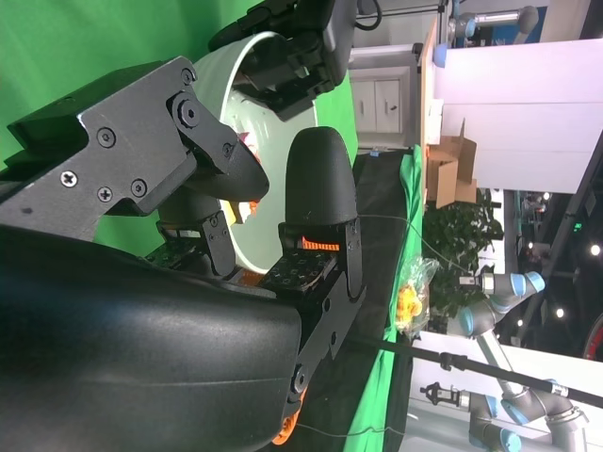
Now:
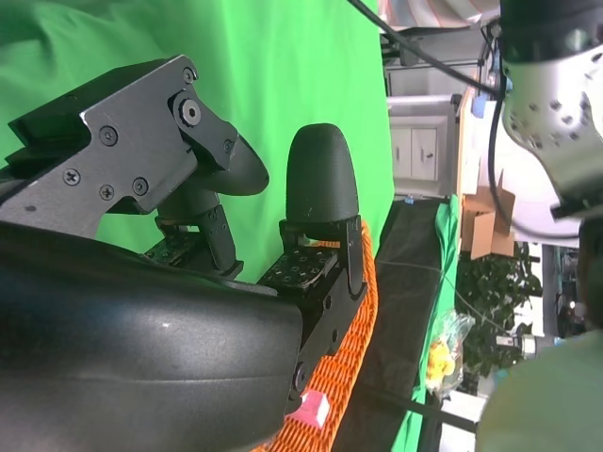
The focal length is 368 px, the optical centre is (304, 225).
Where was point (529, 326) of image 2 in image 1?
[491, 267]
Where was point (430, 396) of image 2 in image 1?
[400, 336]
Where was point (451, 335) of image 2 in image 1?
[418, 279]
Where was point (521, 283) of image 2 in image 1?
[484, 229]
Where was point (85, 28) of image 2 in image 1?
out of view
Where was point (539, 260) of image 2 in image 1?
[500, 205]
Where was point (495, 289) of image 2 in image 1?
[460, 236]
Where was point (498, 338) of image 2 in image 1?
[461, 278]
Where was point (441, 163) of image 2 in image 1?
[405, 115]
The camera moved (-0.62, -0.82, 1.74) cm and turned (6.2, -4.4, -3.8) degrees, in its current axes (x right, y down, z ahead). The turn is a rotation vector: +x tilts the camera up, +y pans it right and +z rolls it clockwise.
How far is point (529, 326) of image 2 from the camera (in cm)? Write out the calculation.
Match in image 1: (491, 267)
Lens distortion: small
With the camera's turn undone = (491, 267) rotated by (-6.2, 4.4, 3.8) degrees = (528, 325)
Disparity in x = 528 - 529 = -1 px, too small to triangulate
Estimated depth ≈ 448.9 cm
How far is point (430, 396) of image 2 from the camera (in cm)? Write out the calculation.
Match in image 1: (400, 336)
Lens distortion: small
With the camera's turn undone = (400, 336) rotated by (-6.2, 4.4, 3.8) degrees = (426, 392)
Disparity in x = 426 - 430 = -4 px, too small to triangulate
Estimated depth ≈ 106.7 cm
